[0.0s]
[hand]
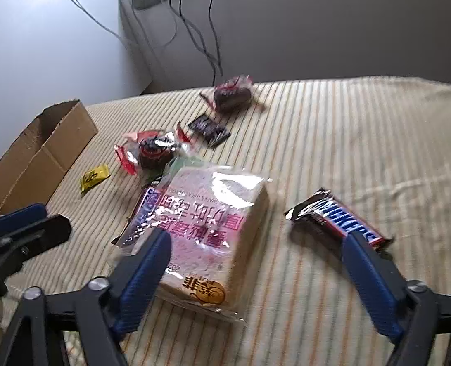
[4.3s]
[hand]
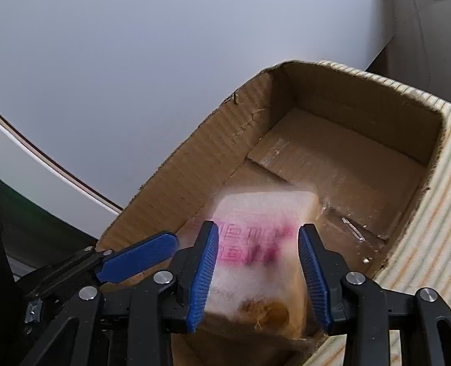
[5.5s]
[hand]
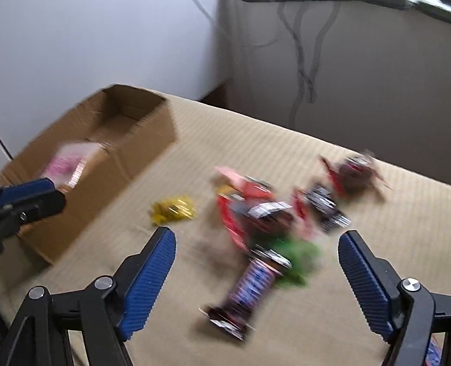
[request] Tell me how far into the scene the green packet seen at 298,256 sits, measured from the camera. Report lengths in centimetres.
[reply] 21.6 centimeters
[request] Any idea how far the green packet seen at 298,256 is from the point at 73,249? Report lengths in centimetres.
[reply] 24.8 centimeters
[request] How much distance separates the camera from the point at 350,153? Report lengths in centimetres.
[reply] 29.9 centimeters
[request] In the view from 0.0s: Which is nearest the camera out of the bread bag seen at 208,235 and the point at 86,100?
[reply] The bread bag seen at 208,235
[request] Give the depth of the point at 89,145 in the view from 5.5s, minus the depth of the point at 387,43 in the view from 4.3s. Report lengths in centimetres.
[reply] -8.9 centimeters
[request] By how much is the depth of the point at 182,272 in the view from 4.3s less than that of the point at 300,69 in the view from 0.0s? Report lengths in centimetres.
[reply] 49.8 centimeters
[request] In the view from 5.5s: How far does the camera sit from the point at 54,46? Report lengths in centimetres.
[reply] 30.3 centimeters
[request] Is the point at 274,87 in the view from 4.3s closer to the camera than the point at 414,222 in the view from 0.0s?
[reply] No
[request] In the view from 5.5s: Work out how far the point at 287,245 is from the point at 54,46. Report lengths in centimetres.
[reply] 44.7 centimeters
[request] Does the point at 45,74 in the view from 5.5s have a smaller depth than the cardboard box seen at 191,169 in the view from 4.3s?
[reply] No
